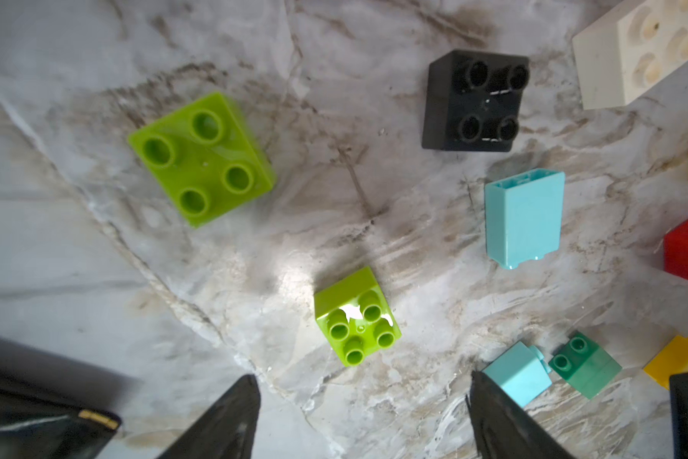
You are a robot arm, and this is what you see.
From the camera's view, can you rule out the small lime lego brick @ (197, 148) being to the left of the green brick @ (584, 363)? Format: JSON Answer: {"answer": "no"}
Hauling the green brick @ (584, 363) over to the small lime lego brick @ (197, 148), which side of the green brick @ (584, 363) is the leading side, right or left? Format: JSON Answer: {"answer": "left"}
Someone says the green brick @ (584, 363) is nearer to the camera than the small lime lego brick @ (197, 148). Are they right? Format: JSON Answer: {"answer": "no"}
Suppose a laser rangefinder on the camera measures both. Which reflection returns later, the small lime lego brick @ (197, 148) or the green brick @ (584, 363)? Format: JSON Answer: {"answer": "the green brick"}
Reading the photo as a north-up map, which of the small lime lego brick @ (197, 148) or the green brick @ (584, 363) would you reach first when walking in from its southern edge? Format: JSON Answer: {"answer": "the green brick"}
